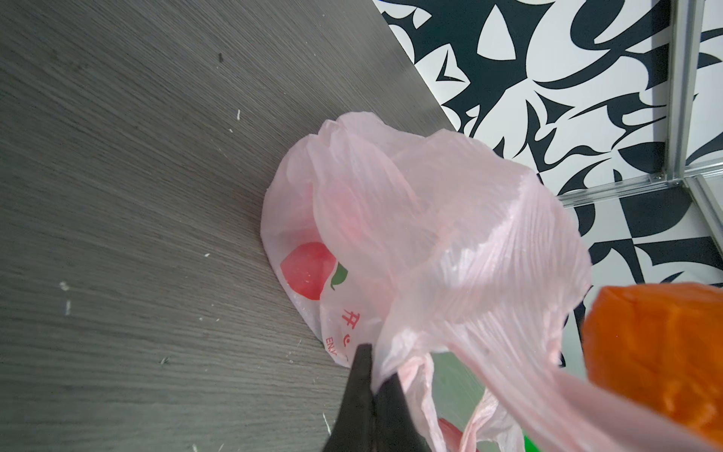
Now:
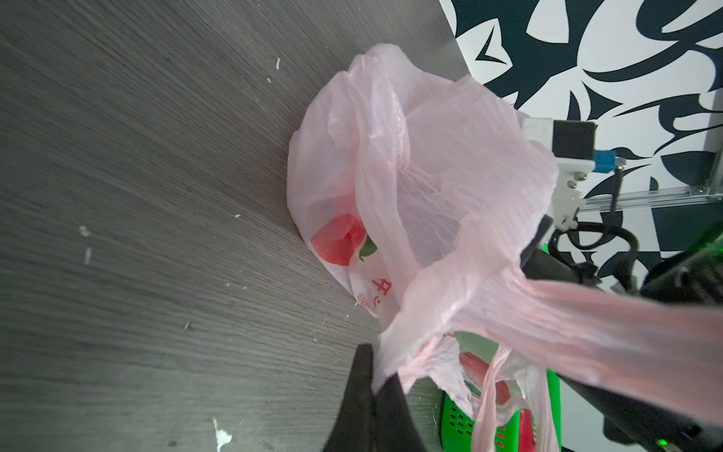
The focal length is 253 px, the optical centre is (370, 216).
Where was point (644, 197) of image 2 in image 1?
[611, 188]
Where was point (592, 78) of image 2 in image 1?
[543, 87]
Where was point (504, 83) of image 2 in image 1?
[466, 99]
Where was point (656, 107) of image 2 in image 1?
[604, 107]
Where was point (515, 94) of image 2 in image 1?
[477, 107]
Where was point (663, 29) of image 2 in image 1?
[595, 41]
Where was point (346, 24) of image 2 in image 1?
[302, 70]
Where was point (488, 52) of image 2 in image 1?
[446, 73]
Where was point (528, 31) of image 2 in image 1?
[478, 52]
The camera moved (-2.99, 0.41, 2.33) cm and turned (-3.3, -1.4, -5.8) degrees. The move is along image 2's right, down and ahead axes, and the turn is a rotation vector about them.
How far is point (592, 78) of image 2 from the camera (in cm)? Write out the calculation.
Same point in image 1: (543, 87)
Lens distortion: small, but non-square pixels can throw off triangulation
Estimated depth ~ 53.8 cm
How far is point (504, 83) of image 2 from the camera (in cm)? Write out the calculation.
Same point in image 1: (466, 99)
Lens distortion: small, but non-square pixels can throw off triangulation
Estimated depth ~ 58.9 cm
